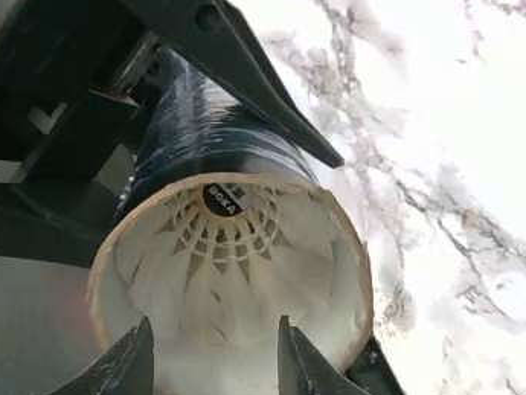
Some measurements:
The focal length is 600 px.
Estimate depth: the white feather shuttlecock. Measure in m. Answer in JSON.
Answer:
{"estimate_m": 0.187}
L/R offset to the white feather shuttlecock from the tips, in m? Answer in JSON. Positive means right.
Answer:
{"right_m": -0.002}
